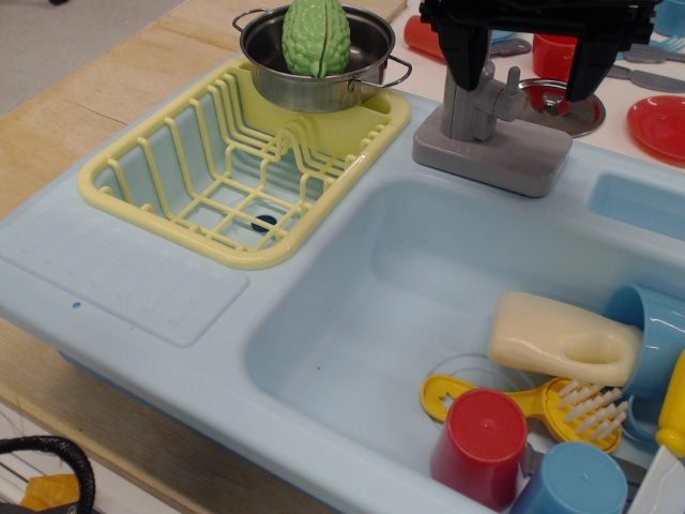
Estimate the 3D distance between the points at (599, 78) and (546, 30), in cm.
3.4
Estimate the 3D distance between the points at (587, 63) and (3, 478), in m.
0.308
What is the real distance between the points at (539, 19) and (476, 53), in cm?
4.0
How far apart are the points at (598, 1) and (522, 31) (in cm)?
4.0
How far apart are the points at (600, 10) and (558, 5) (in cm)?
2.7
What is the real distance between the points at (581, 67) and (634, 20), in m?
0.028
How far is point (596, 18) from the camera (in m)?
0.282
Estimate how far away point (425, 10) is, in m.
0.304
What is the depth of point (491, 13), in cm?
29.5
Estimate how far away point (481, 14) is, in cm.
29.6
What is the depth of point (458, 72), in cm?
32.6
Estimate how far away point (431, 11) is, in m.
0.304
